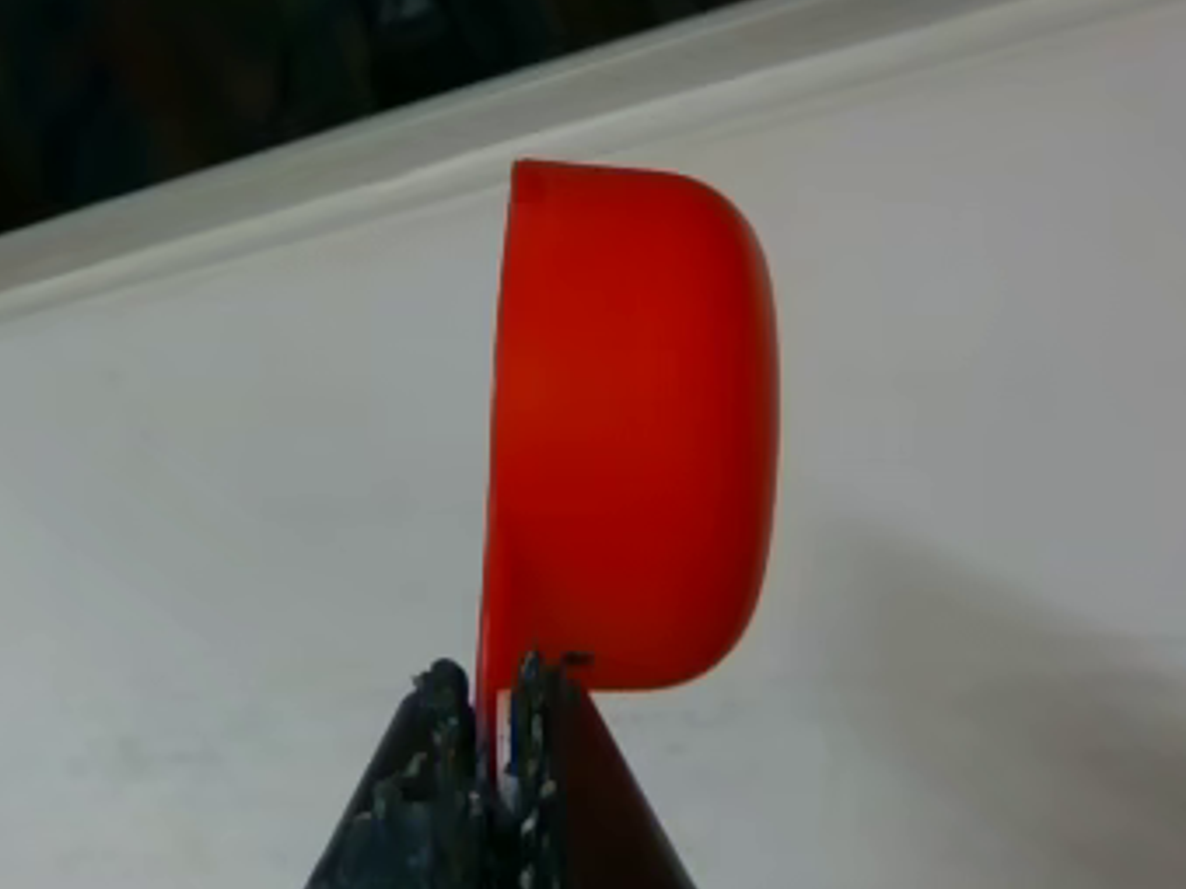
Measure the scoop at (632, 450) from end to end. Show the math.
Real span ≈ 5.1 cm
Opposite edges: (618, 688), (650, 174)
Apparent span = √((650 - 618)² + (688 - 174)²) = 515 px
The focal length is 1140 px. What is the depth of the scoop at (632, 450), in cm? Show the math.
Distance = focal length · real span / apparent span = 1140 · 5.1 / 515 = 11.3 cm
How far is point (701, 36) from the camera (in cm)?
37.3
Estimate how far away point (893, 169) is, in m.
0.344
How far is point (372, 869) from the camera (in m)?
0.070
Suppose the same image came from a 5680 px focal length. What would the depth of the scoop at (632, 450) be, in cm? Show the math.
Distance = focal length · real span / apparent span = 5680 · 5.1 / 515 = 56.2 cm
